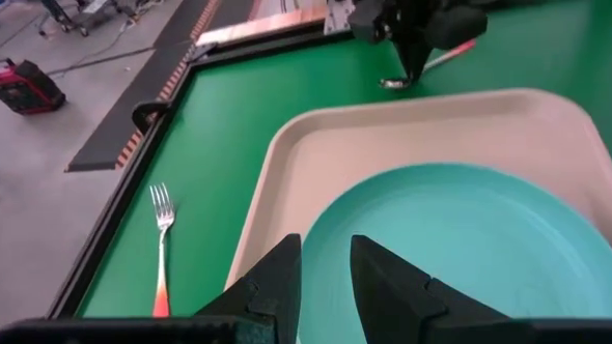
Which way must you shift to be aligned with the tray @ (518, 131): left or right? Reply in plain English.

Pretty sure it's right.

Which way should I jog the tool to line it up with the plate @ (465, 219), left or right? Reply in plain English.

It's right for the plate @ (465, 219).

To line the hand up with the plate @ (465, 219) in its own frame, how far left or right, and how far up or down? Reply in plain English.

It's 6.3 inches right and 3.5 inches down.

